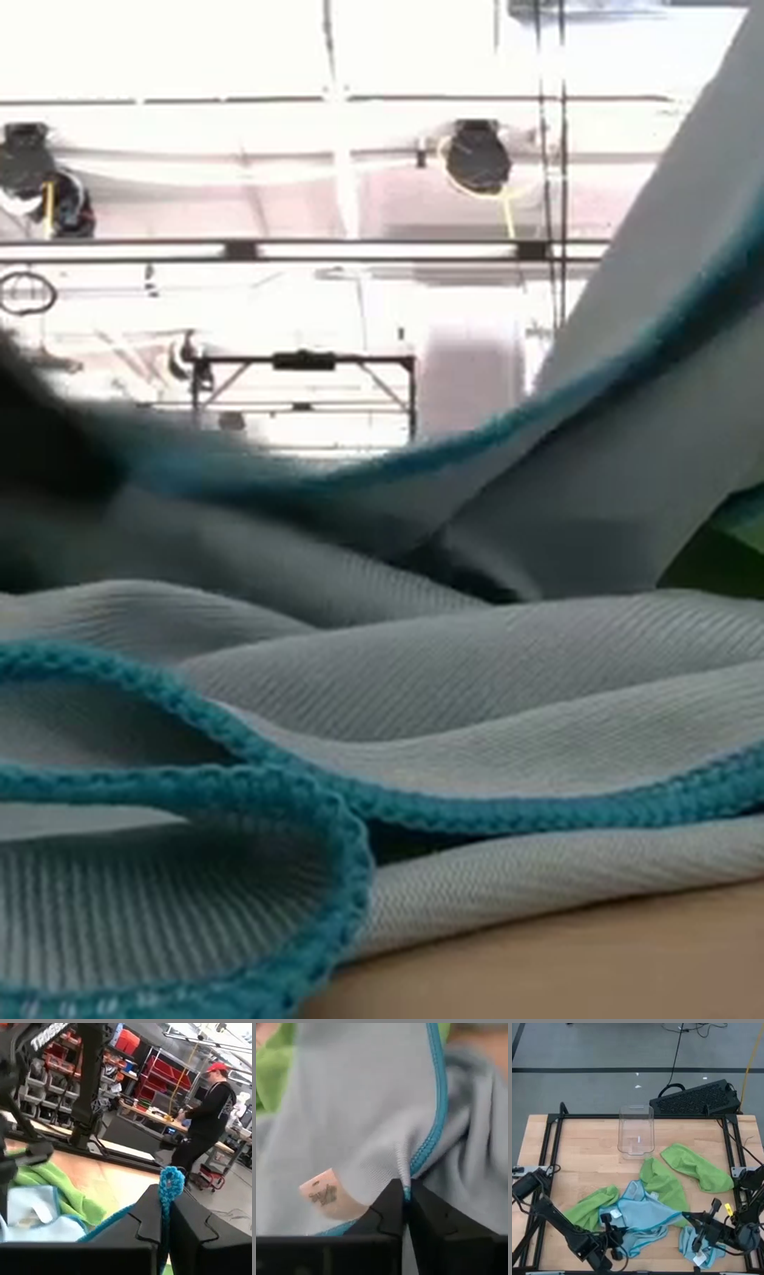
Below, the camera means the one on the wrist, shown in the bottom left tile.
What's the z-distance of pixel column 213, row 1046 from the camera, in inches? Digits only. 196.7
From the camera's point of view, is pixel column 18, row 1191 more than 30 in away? no
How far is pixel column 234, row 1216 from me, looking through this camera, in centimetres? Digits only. 306.7
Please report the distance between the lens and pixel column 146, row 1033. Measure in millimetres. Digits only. 4980
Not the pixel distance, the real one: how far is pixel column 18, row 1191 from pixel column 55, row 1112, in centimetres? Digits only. 200.6
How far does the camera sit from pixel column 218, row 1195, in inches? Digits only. 139.5
